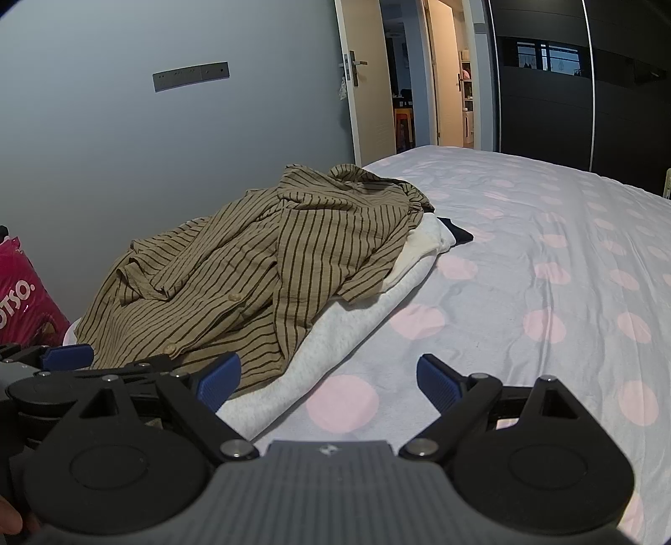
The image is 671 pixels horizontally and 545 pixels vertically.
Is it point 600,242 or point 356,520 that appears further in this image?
point 600,242

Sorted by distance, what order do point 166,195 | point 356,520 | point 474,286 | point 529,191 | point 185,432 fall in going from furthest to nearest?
point 166,195 → point 529,191 → point 474,286 → point 185,432 → point 356,520

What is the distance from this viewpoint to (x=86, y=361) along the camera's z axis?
0.169m

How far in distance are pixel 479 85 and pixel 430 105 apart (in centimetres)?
133.9

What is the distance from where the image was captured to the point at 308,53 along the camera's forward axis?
1547mm

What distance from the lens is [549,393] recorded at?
0.076 meters

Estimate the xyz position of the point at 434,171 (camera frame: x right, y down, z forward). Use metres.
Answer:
(0.360, -0.396, 1.032)

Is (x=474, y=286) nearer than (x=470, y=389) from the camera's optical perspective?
No

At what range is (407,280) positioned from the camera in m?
0.418

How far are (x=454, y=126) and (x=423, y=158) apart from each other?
2.698 m

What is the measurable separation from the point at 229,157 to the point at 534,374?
155.4 centimetres

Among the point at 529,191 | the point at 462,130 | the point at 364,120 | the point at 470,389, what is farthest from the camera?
the point at 462,130

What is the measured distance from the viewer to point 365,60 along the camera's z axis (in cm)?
183.4

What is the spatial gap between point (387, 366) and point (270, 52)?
5.796ft

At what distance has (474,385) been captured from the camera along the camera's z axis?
0.086m

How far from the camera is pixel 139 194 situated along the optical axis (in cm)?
113.9

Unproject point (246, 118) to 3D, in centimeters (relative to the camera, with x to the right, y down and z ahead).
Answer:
(-45.3, -85.1, 143.0)

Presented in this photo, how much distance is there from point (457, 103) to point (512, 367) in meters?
3.812

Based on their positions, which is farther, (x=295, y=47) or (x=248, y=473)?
(x=295, y=47)

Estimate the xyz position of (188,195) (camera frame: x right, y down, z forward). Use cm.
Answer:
(-68.6, -41.2, 133.4)

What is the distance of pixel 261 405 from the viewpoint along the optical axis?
0.256 meters

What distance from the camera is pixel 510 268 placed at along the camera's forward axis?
464 millimetres

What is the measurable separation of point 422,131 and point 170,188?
9.802ft
